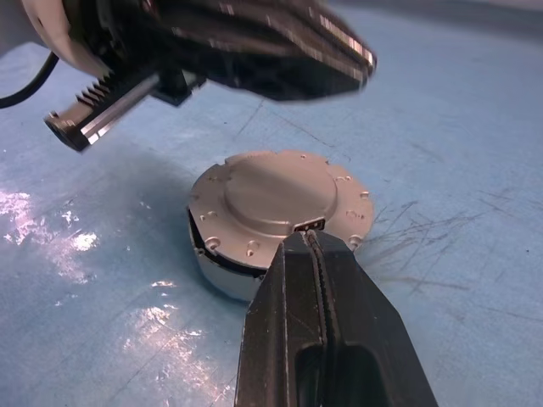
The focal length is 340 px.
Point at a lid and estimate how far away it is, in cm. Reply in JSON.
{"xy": [276, 200], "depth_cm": 16.7}
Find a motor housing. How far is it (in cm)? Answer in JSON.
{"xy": [222, 275], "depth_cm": 16.1}
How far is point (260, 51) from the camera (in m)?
0.09
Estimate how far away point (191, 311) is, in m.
0.18
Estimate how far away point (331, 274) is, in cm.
7.2
